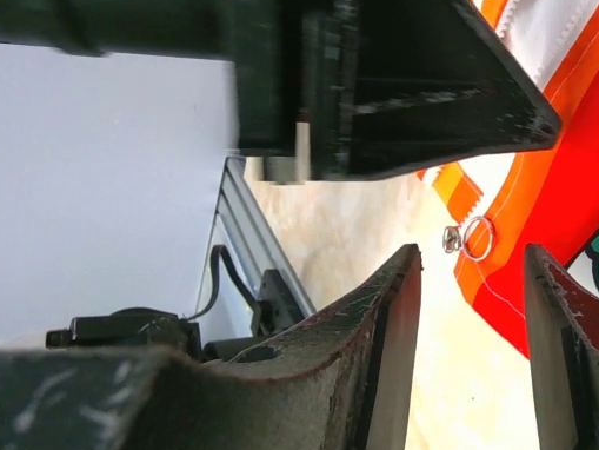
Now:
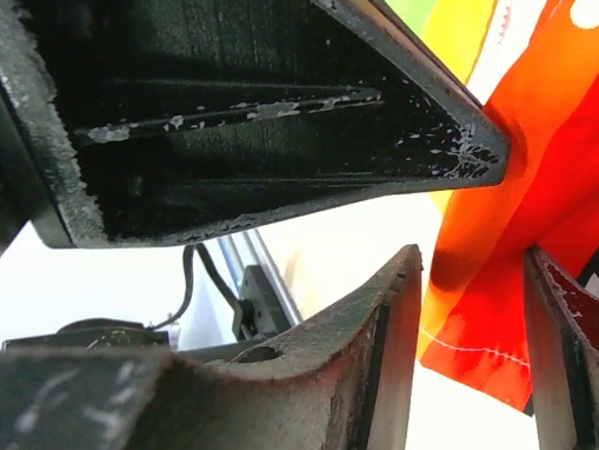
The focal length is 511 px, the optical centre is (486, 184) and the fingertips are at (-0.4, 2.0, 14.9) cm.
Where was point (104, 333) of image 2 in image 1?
[153, 319]
